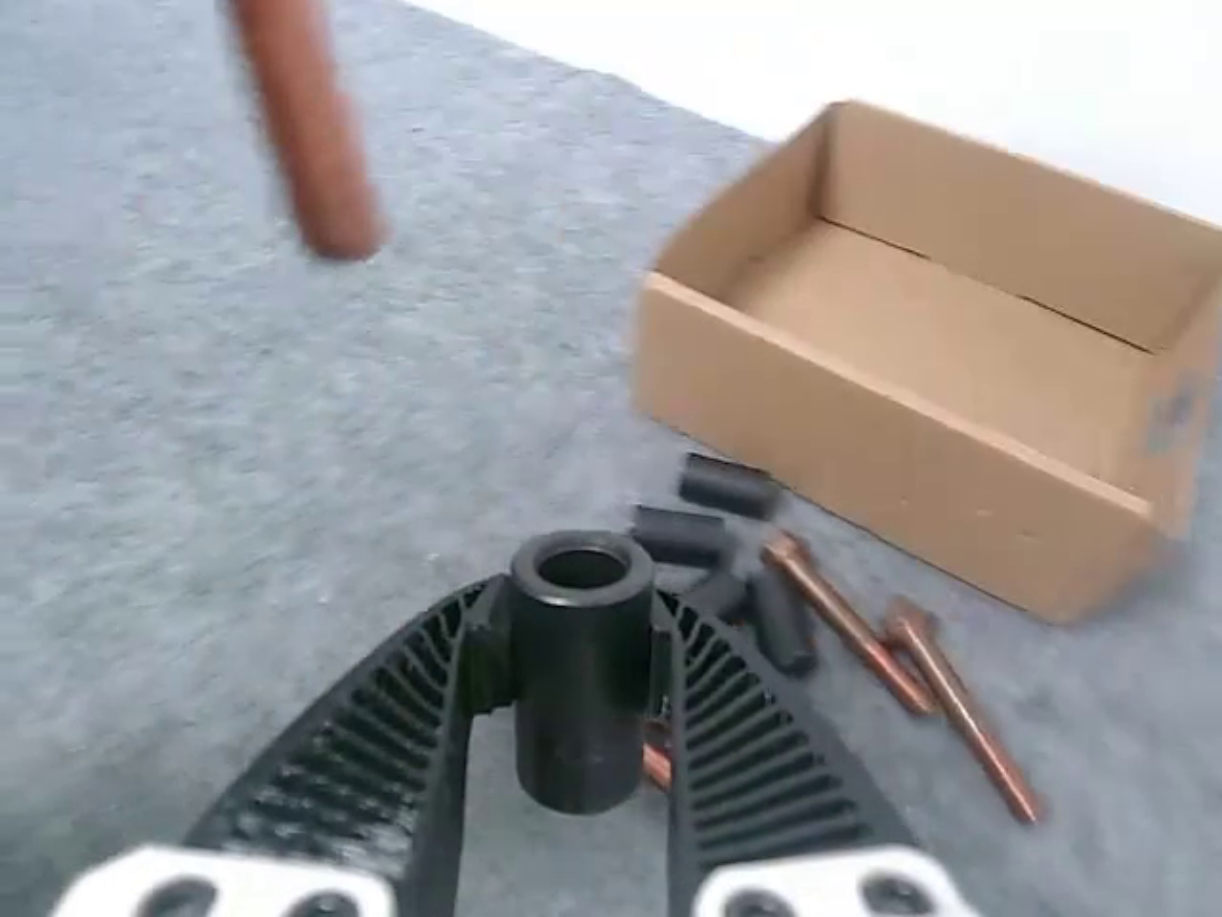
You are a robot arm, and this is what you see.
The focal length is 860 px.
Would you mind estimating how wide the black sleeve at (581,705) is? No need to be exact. around 2 centimetres
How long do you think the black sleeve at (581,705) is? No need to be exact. around 4 centimetres
